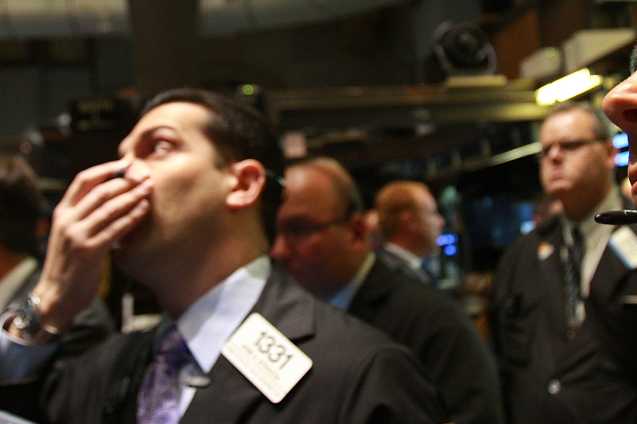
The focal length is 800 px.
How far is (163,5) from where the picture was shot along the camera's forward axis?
2765 millimetres

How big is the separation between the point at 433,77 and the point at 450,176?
0.54 m

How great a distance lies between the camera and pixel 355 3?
7608mm

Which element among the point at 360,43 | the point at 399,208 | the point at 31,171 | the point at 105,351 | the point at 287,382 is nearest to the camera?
the point at 287,382

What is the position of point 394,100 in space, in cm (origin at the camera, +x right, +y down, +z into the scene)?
(35, -52, 369)

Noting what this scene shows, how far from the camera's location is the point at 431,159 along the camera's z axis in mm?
3800

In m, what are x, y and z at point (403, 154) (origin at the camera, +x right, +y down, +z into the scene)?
(0.41, -0.28, 3.87)

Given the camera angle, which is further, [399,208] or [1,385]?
[399,208]

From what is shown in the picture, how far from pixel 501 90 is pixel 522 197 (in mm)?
469

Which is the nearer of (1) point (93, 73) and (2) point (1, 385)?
(2) point (1, 385)

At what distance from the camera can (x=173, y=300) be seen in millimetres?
1565

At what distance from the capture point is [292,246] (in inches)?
108

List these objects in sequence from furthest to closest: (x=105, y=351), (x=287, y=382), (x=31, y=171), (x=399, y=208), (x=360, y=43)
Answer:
(x=360, y=43), (x=399, y=208), (x=31, y=171), (x=105, y=351), (x=287, y=382)

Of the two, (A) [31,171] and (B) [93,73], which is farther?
(B) [93,73]

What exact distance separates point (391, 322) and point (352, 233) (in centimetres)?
35

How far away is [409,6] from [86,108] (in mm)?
5566

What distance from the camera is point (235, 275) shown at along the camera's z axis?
1.54m

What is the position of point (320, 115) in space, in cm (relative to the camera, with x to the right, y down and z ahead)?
(1, -46, 377)

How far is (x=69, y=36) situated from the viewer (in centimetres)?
834

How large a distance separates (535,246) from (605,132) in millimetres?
521

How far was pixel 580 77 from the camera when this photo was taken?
2.69 meters

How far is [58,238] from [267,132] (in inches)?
19.8

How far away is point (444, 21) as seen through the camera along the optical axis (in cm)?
698
